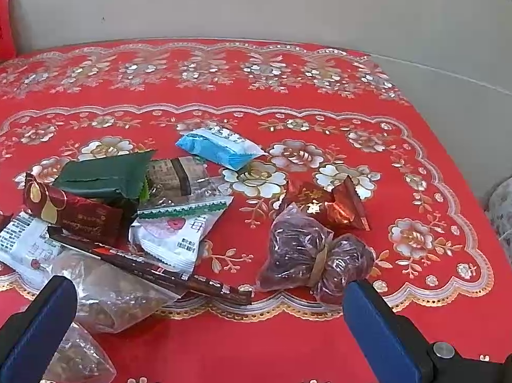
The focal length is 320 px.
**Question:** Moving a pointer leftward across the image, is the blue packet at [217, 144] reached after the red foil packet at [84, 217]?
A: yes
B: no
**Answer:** B

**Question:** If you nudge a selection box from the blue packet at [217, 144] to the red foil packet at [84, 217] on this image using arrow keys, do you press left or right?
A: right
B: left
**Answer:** B

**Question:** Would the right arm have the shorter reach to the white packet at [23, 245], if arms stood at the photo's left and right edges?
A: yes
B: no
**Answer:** B

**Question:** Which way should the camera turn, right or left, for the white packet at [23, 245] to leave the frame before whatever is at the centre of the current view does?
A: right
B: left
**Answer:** A

